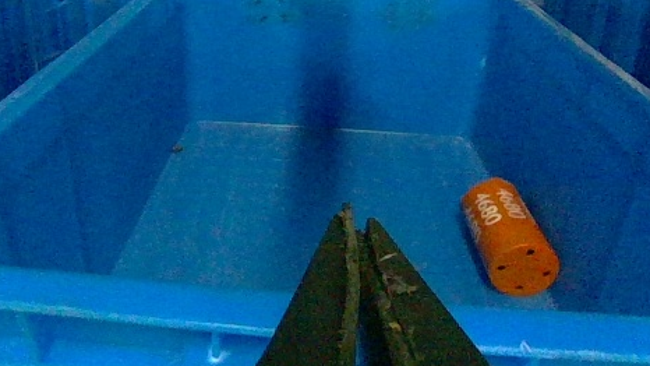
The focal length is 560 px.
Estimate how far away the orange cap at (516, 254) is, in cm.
37.0
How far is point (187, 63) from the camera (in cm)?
55.1
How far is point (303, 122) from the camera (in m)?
0.577
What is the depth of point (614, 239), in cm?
30.0
